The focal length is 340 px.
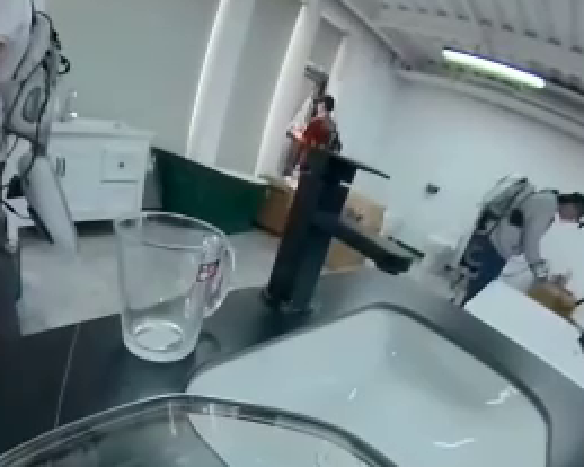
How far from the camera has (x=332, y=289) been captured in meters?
0.509

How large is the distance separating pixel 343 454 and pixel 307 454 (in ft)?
0.091

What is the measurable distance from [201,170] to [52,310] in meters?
1.582

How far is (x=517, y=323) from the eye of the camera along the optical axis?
5.080 feet

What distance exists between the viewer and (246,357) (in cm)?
29.3

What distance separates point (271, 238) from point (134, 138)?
1600 millimetres

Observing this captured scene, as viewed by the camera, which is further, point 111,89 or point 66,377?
point 111,89

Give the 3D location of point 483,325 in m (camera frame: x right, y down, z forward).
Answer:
(0.375, 0.155, 0.609)

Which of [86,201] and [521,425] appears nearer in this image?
[521,425]

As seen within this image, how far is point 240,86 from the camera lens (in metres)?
3.604

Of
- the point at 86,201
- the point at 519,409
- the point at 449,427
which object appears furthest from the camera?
the point at 86,201

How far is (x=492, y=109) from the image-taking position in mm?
4540

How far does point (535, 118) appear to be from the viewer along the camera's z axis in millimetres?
4198

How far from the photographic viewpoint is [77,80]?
2387mm

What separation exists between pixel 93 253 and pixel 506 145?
4.905m

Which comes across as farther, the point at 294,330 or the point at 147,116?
the point at 147,116

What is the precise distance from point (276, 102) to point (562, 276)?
3933 millimetres

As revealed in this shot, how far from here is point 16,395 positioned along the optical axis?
165 millimetres

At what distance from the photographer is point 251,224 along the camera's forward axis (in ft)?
11.557

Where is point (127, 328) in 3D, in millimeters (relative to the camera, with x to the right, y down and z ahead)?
(-125, 65, 237)

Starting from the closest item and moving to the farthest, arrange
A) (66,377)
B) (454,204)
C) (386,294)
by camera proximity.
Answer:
(66,377)
(386,294)
(454,204)

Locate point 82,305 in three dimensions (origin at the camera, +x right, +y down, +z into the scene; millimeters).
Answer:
(-1048, 298, 1524)

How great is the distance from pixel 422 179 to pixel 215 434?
5373mm
